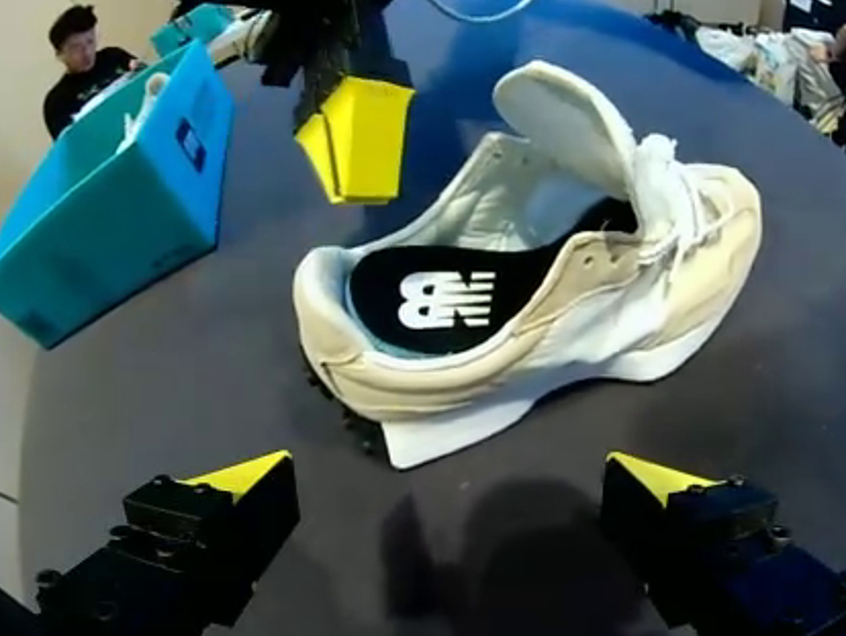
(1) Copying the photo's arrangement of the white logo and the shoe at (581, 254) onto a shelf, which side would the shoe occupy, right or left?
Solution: right
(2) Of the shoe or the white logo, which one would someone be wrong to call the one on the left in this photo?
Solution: the shoe
